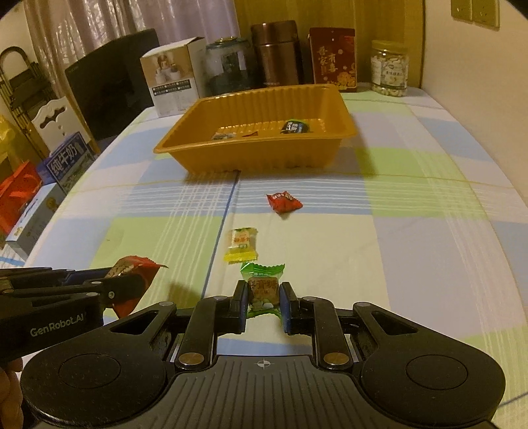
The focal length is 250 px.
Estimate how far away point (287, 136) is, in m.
0.272
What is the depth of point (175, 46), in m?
0.424
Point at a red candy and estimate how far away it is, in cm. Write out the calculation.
Location: (281, 201)
Opposite edges: (270, 205), (297, 199)
Apparent size = √((297 − 270)² + (205 − 199)²) = 28 px
Actual size ≈ 3.2 cm
Depth = focal length × actual size ÷ apparent size = 250 × 3.2 ÷ 28 = 28.6 cm
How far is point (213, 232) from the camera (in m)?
0.280
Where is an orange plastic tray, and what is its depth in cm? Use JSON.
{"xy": [263, 111], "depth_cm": 43.2}
